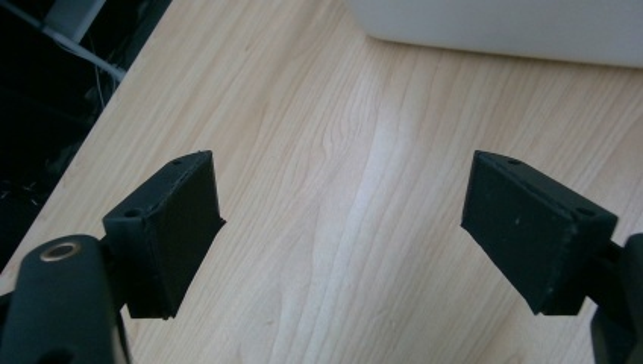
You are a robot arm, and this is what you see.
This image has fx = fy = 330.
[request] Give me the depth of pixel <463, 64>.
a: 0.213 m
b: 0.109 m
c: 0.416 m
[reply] a
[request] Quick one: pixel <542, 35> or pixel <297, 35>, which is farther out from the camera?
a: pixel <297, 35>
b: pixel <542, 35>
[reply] a
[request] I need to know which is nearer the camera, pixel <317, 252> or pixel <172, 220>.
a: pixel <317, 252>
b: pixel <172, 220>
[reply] b
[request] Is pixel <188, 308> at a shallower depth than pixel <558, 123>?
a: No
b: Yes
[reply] a
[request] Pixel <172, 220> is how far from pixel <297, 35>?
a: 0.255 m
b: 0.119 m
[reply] a
